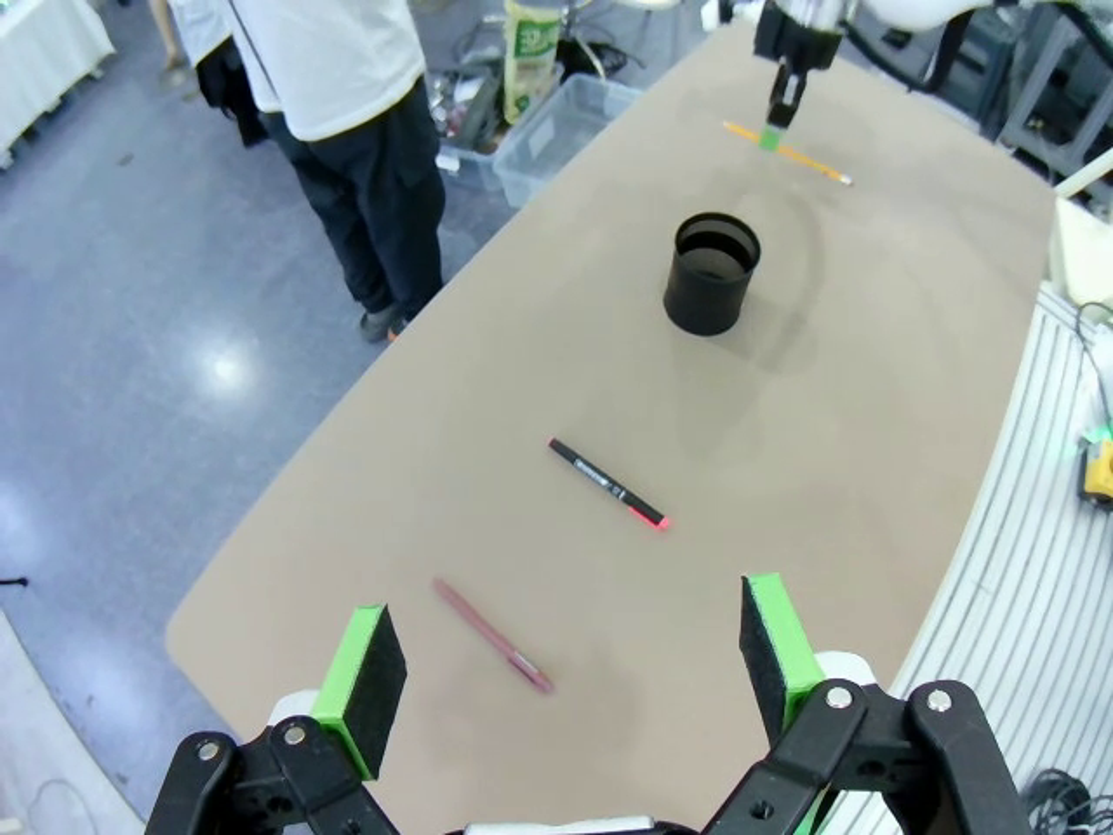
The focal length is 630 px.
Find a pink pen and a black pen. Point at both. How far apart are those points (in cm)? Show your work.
Pink pen: at (512, 653), depth ≈ 52.3 cm
Black pen: at (632, 500), depth ≈ 56.8 cm
Offset across the image ≈ 16.8 cm
Depth offset = 56.8 - 52.3 = 4.5 cm
Distance = √(offset across the image² + depth offset²) = √(16.8² + 4.5²) = 17.4 cm
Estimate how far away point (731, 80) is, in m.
0.80
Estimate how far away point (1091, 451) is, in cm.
66.9
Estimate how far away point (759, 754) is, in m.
0.48
